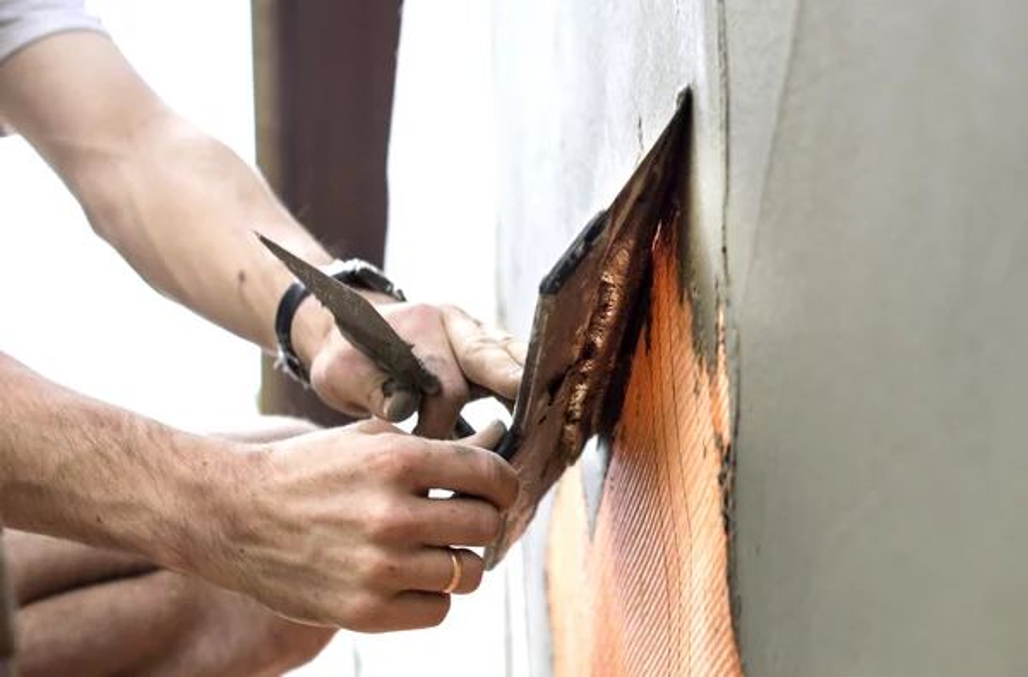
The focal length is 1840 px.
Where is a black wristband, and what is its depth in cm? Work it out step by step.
Pixel: (300, 293)
Edges: (278, 348), (370, 264)
Size in pixels = √((370 − 278)² + (348 − 264)²) = 125 px
Actual size ≈ 6.2 cm
Distance = focal length × actual size ÷ size in pixels = 1840 × 6.2 ÷ 125 = 91.3 cm
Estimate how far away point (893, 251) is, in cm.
57.1
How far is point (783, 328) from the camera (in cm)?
61.2
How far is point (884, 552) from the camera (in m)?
0.57
